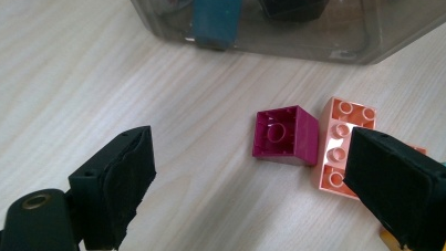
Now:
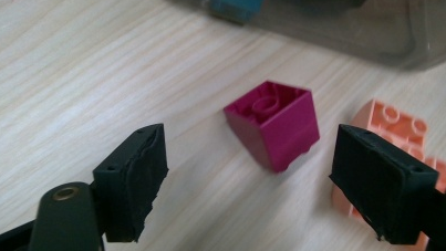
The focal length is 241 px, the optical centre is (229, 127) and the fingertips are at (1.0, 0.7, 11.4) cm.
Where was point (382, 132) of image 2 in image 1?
[340, 122]
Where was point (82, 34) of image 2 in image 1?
[102, 80]
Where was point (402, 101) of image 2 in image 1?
[362, 90]
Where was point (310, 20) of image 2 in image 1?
[279, 35]
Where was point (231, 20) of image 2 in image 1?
[214, 48]
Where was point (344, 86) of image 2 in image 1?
[313, 86]
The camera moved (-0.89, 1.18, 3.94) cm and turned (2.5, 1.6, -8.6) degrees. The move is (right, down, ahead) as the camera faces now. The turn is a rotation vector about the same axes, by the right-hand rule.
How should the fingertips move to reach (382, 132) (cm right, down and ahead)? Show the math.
Match in image 1: (340, 122)
Lens distortion: small
Without the rotation = (340, 122) rotated by (-2.5, -1.6, 8.6) degrees = (331, 148)
Parallax in x = 331 - 382 = -51 px
Pixels from centre = 331 - 229 = 102 px
Depth = (focal length * move right - pixels from centre * move ahead) / parallax = (241 * (-0.89) - 102 * 3.94) / (-51) = (-214.49 - 401.88) / (-51) = -616.37 / (-51) = 12.1 cm
Right of the camera = (x - centre x) * depth / focal length = (382 - 229) * 12.1 / 241 = 7.7 cm
Down from the camera = (y - centre y) * depth / focal length = (132 - 127) * 12.1 / 241 = 0.3 cm
From the fingertips = (right, down, depth) - fingertips = (7.7, 0.3, 12.1) - (1.0, 0.7, 11.4) = (6.7, -0.4, 0.7) cm
Between the fingers? no
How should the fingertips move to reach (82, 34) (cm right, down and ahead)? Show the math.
Match in image 1: (102, 80)
Lens distortion: small
Without the rotation = (102, 80) rotated by (-2.5, -1.6, 8.6) degrees = (102, 71)
Parallax in y = 71 - 34 = 37 px
Pixels from centre = 71 - 127 = -56 px
Depth = (focal length * move down - pixels from centre * move ahead) / parallax = (241 * 1.18 - (-56) * 3.94) / 37 = (284.38 - (-220.64)) / 37 = 505.02 / 37 = 13.6 cm
Right of the camera = (x - centre x) * depth / focal length = (82 - 229) * 13.6 / 241 = -8.3 cm
Down from the camera = (y - centre y) * depth / focal length = (34 - 127) * 13.6 / 241 = -5.2 cm
From the fingertips = (right, down, depth) - fingertips = (-8.3, -5.2, 13.6) - (1.0, 0.7, 11.4) = (-9.3, -5.9, 2.2) cm
Between the fingers? no
